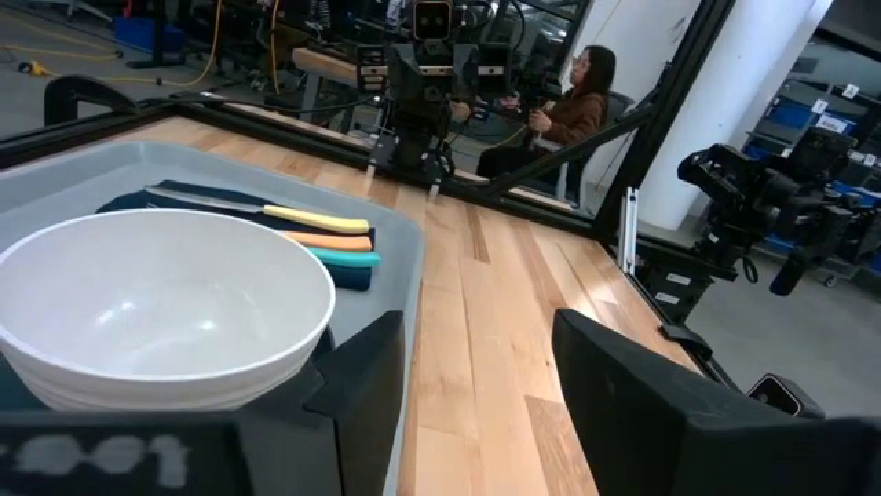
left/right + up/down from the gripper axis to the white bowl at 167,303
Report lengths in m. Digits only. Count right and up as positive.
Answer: (-0.183, -0.068)
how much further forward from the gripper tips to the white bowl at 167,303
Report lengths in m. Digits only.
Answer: 0.151
